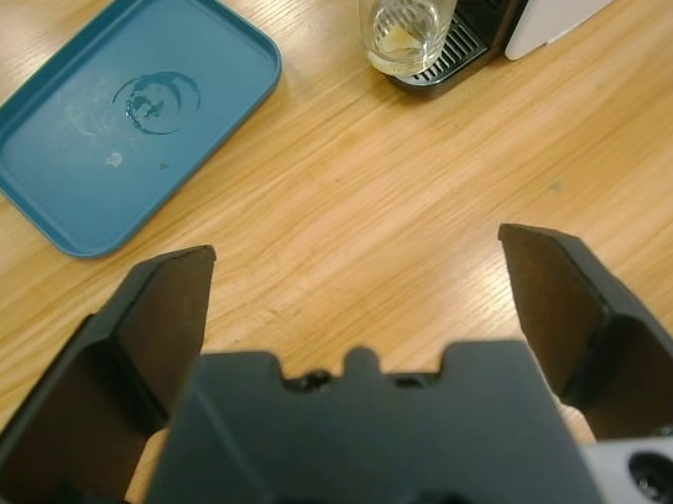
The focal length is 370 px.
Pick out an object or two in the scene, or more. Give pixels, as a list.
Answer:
- glass (411,9)
- ring stain (158,99)

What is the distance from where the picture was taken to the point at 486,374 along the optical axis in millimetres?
49

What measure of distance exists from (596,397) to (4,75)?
484mm

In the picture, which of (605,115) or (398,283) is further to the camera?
(605,115)

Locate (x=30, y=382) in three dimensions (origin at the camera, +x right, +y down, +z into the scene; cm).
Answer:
(-23.0, 9.8, 27.6)

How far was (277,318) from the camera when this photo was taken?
0.278 m

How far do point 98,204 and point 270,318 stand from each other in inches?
6.66

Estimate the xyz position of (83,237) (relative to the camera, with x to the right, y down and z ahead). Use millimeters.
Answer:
(-200, -11, 300)

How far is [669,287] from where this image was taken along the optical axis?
0.870 ft

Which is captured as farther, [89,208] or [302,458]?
[89,208]

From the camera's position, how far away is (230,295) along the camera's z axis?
11.19 inches

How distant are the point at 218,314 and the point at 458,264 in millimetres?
188

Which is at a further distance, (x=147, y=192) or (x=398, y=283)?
(x=147, y=192)

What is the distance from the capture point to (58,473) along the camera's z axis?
0.060 metres

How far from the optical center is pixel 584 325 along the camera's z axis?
74mm

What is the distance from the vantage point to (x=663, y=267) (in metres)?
0.269

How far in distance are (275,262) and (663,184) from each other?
316 mm

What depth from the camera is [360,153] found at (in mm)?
306
